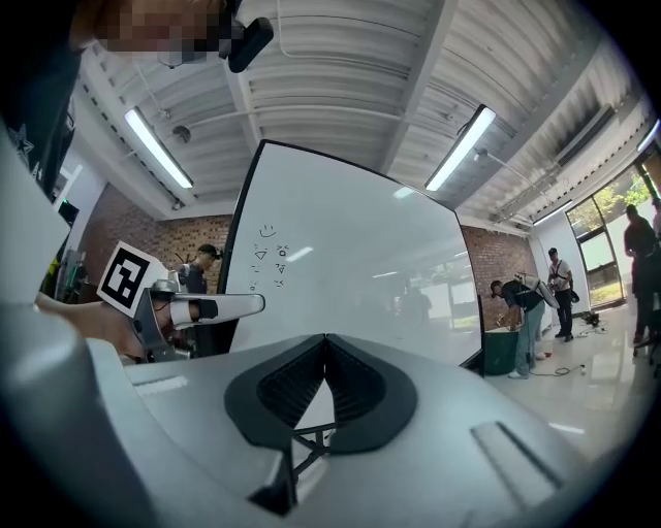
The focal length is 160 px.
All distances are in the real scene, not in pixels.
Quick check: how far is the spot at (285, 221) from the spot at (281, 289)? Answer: approx. 0.179 m
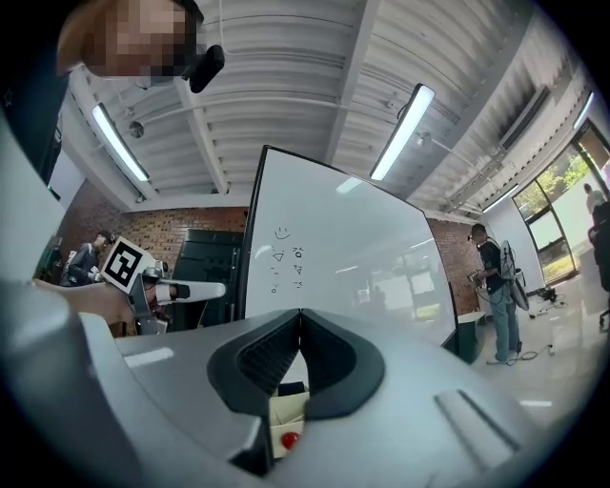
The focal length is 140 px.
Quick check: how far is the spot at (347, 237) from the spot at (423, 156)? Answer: approx. 2.101 m
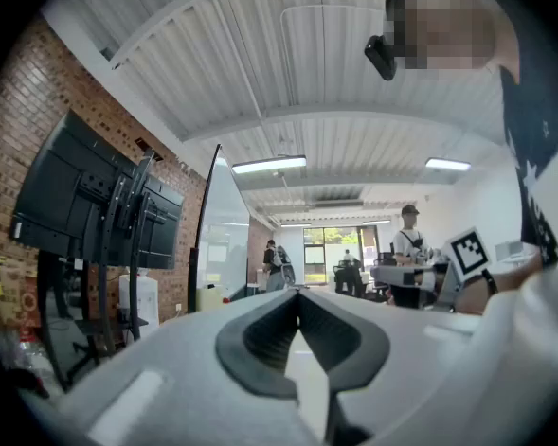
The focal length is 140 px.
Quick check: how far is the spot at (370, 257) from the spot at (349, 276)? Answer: approx. 1.871 m
